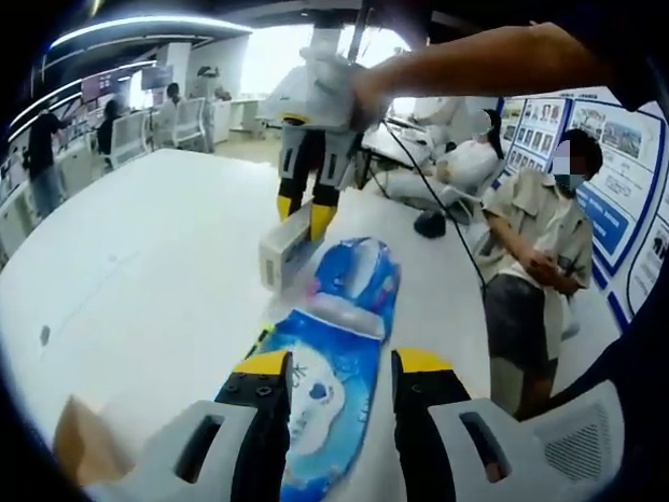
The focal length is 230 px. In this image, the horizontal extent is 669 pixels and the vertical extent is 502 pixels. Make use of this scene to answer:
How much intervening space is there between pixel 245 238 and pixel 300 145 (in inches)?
7.28

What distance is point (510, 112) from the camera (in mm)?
2224

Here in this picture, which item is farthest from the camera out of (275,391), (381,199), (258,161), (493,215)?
(258,161)

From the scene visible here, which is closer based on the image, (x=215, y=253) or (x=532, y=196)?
(x=215, y=253)

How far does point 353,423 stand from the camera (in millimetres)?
145

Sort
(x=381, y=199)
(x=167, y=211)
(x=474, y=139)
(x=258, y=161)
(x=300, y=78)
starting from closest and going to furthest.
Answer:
(x=300, y=78) → (x=167, y=211) → (x=381, y=199) → (x=474, y=139) → (x=258, y=161)

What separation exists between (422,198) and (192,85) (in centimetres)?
337.2

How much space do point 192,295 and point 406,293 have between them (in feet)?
0.967

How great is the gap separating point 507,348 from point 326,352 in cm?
64.8

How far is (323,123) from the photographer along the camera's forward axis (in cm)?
18.4

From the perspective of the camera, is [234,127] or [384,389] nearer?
[384,389]

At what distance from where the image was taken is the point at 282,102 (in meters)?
0.160

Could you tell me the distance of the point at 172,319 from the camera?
8.41 inches

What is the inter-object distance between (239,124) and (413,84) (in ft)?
15.206

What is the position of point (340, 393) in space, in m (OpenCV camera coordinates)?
(0.004, 0.120, 0.165)

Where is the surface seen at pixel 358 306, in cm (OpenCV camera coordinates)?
(2.4, 5.6, 22.5)

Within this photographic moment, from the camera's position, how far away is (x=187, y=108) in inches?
74.04

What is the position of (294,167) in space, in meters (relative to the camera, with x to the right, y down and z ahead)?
(-0.045, -0.094, 0.241)

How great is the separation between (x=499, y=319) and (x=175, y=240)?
0.819m

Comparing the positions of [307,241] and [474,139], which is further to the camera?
[474,139]

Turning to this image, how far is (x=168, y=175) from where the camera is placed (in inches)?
19.85

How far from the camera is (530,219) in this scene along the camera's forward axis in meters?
0.622

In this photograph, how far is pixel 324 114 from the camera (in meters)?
0.172
